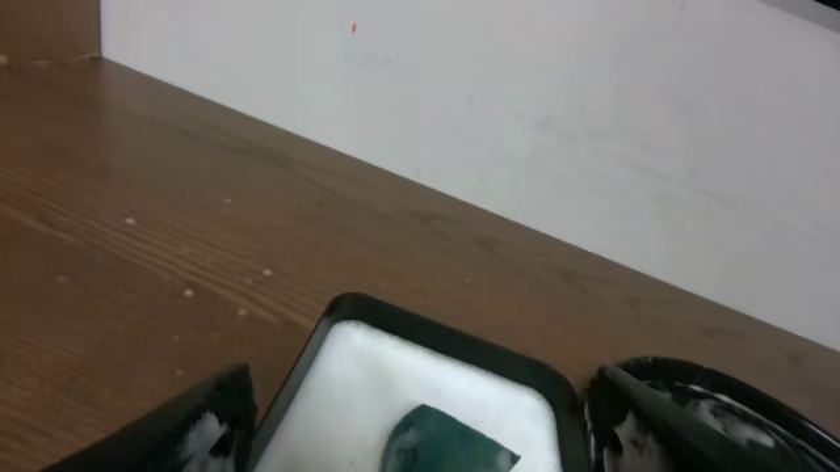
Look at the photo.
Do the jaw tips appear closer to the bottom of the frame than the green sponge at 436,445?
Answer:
No.
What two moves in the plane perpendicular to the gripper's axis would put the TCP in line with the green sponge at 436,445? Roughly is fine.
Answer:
It's 1 centimetre right and 14 centimetres down.
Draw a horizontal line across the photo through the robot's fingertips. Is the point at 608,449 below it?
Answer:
Yes.
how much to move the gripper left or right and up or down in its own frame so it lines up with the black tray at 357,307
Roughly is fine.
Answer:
It's 5 centimetres left and 12 centimetres down in the gripper's frame.
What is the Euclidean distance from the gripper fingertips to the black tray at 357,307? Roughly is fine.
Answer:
Distance is 23 centimetres.
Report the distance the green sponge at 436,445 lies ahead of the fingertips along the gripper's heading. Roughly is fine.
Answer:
9 centimetres or so.
